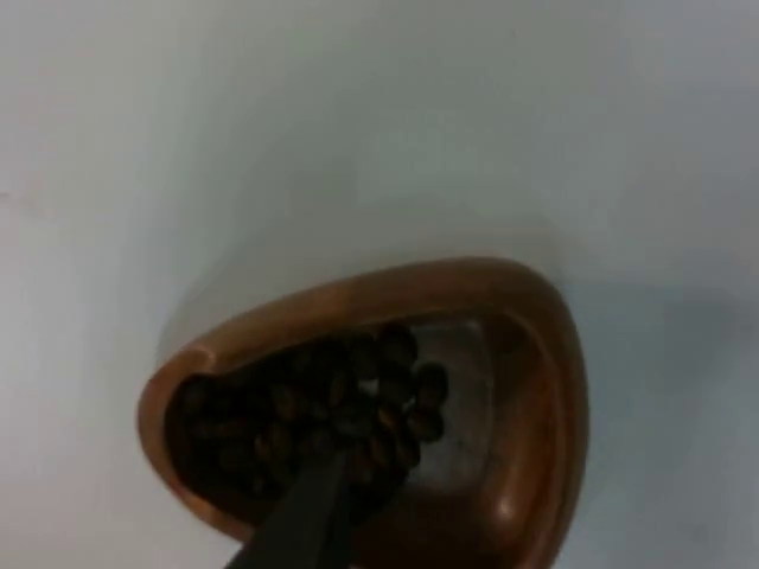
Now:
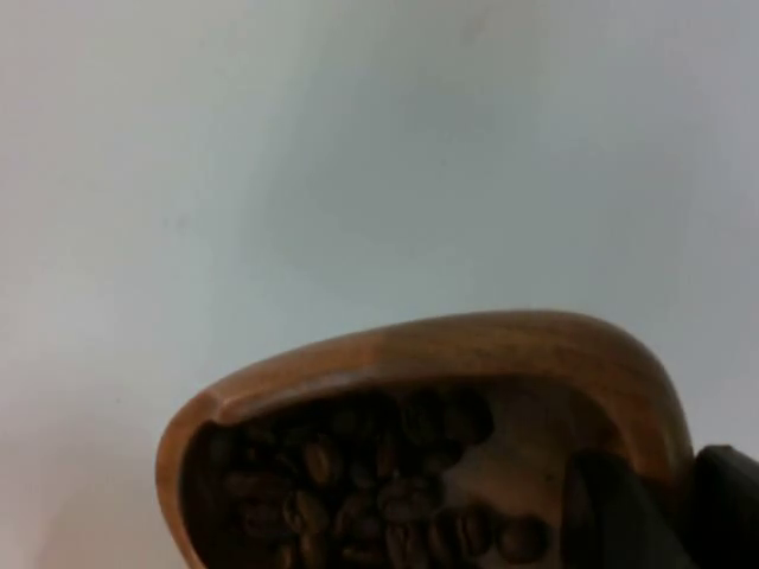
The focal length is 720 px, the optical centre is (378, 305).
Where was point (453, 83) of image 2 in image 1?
out of view
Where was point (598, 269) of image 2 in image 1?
out of view
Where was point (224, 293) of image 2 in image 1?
[113, 312]
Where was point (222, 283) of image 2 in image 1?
[106, 295]
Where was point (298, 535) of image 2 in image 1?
moved
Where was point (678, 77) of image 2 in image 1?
out of view
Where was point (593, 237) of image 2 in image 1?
out of view
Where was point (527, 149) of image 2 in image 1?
out of view
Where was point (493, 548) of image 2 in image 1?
moved
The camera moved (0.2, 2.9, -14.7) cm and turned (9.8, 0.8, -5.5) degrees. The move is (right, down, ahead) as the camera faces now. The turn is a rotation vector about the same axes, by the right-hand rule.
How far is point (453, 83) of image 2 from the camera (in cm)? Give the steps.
Match in image 1: out of view, so can't triangulate
Depth: about 30.7 cm
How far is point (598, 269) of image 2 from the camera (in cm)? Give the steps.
Match in image 1: out of view, so can't triangulate
Depth: about 31.0 cm
